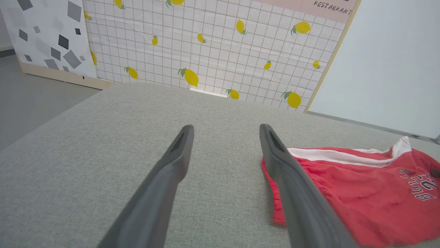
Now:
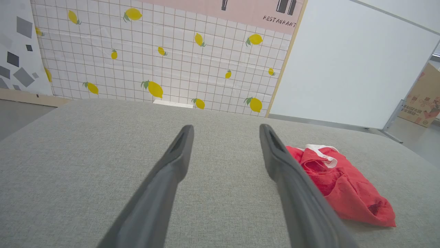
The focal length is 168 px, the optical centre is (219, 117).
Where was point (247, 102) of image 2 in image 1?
[285, 97]
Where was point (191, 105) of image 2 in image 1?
[225, 96]
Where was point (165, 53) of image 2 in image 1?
[204, 41]
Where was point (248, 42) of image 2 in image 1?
[293, 31]
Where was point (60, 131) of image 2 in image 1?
[109, 113]
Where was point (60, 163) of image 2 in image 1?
[111, 147]
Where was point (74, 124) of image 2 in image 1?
[122, 107]
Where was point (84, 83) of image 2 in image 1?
[125, 68]
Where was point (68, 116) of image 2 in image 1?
[116, 98]
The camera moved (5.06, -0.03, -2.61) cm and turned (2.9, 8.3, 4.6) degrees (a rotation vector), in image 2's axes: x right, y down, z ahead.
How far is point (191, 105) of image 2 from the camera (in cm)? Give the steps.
Same point in image 1: (225, 96)
Lens distortion: small
Corrected for the turn = (225, 96) rotated by (-2.9, -8.3, -4.6) degrees = (199, 105)
Disparity in x = 199 - 191 = 8 px, too small to triangulate
Depth by eye: about 98.6 cm
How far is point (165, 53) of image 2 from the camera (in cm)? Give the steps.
Same point in image 1: (204, 41)
Lens distortion: small
Corrected for the turn = (204, 41) rotated by (-2.9, -8.3, -4.6) degrees = (174, 52)
Disparity in x = 174 - 165 = 9 px, too small to triangulate
Depth by eye: about 84.7 cm
